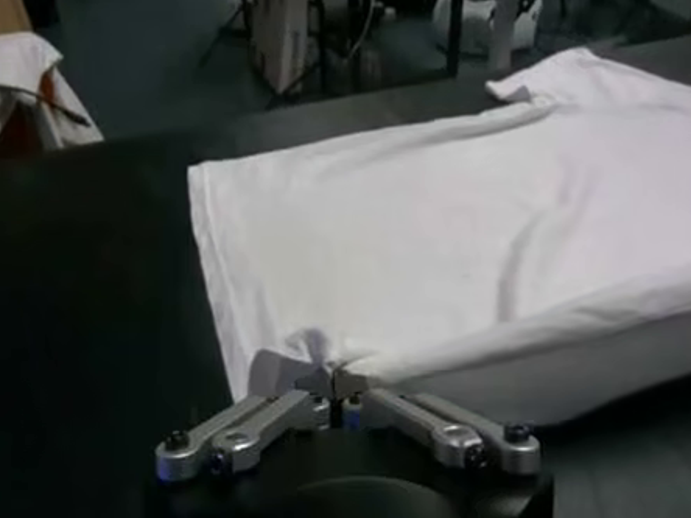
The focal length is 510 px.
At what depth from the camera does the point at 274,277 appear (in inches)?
14.29

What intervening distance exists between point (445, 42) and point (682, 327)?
9.999ft

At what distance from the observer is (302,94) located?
255.7cm

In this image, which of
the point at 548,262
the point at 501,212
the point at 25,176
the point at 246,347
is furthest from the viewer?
the point at 25,176

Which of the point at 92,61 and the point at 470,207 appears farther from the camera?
the point at 92,61

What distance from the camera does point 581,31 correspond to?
3075mm

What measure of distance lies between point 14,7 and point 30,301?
2194 mm

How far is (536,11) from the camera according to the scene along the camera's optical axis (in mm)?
2758

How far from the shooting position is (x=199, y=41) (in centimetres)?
350.2

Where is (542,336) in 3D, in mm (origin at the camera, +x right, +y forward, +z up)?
(97, 260, -39)

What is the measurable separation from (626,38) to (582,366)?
231.5cm

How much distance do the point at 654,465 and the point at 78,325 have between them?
0.348 meters

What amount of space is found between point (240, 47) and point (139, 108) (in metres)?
0.978

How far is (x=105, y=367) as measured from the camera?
31.1 cm

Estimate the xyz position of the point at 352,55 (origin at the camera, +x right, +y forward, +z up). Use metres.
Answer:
(0.028, 2.231, 0.887)

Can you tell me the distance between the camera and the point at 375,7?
3.680 metres

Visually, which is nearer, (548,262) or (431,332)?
(431,332)

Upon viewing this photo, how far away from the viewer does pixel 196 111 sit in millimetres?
2597

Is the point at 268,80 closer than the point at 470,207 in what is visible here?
No

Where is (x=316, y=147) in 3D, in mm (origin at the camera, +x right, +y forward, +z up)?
(-29, 504, 110)

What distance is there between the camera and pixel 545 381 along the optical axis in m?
0.268

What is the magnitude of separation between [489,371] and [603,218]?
0.659ft

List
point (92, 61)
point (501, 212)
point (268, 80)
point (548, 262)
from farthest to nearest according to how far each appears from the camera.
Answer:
1. point (92, 61)
2. point (268, 80)
3. point (501, 212)
4. point (548, 262)
